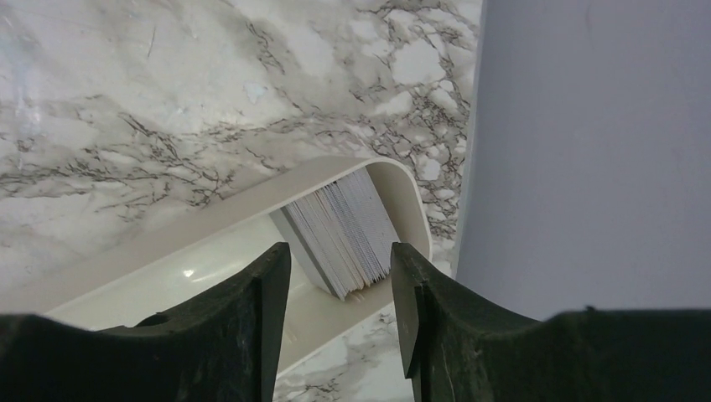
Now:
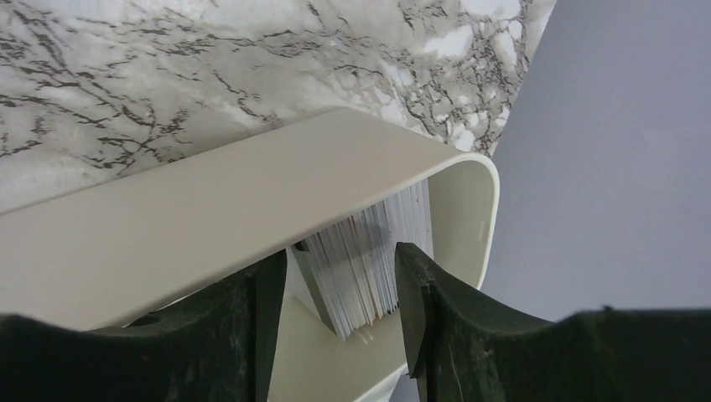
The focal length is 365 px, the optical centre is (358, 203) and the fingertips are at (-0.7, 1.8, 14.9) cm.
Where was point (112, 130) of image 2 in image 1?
[198, 185]
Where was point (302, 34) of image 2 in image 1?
[292, 119]
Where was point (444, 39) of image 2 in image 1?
[389, 103]
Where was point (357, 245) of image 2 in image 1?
[333, 226]
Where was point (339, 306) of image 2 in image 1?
[333, 273]
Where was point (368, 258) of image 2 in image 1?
[344, 237]
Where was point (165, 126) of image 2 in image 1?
[224, 180]
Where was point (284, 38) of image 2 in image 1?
[282, 123]
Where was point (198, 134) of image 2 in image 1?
[241, 182]
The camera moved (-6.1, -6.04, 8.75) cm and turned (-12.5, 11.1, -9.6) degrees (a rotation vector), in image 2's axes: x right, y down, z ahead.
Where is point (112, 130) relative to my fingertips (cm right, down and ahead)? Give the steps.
Match in image 1: (198, 185)
Lens distortion: small
Without the rotation = (198, 185) rotated by (12.5, -11.1, 9.6) degrees = (108, 58)
Disparity in y = 58 - 130 = -72 px
Pixels from centre = 58 - 203 = -145 px
Depth = (focal length · move down - pixels from centre · move ahead) / disparity = (365 · (-6.04) - (-145) · 8.75) / (-72) = (-2204.6 - (-1268.75)) / (-72) = -935.85 / (-72) = 13.0 cm
Right of the camera = (x - centre x) · depth / focal length = (112 - 358) · 13.0 / 365 = -8.8 cm
Down from the camera = (y - centre y) · depth / focal length = (130 - 203) · 13.0 / 365 = -2.6 cm
Offset = (right, down, depth) - fingertips = (-8.8, -2.6, 13.0) - (-0.7, 1.8, 14.9) = (-8.1, -4.4, -1.9) cm
Between the fingers? no
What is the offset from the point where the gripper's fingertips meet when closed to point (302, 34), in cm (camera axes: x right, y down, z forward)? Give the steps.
Match in image 1: (292, 119)
Lens distortion: small
Without the rotation = (292, 119) rotated by (12.5, -11.1, 9.6) degrees = (231, 4)
Disparity in x = 231 - 302 = -71 px
Pixels from centre = 231 - 358 = -127 px
Depth = (focal length · move right - pixels from centre · move ahead) / disparity = (365 · (-6.1) - (-127) · 8.75) / (-71) = (-2226.5 - (-1111.25)) / (-71) = -1115.25 / (-71) = 15.7 cm
Right of the camera = (x - centre x) · depth / focal length = (302 - 358) · 15.7 / 365 = -2.4 cm
Down from the camera = (y - centre y) · depth / focal length = (34 - 203) · 15.7 / 365 = -7.3 cm
Offset = (right, down, depth) - fingertips = (-2.4, -7.3, 15.7) - (-0.7, 1.8, 14.9) = (-1.7, -9.1, 0.8) cm
Between the fingers? no
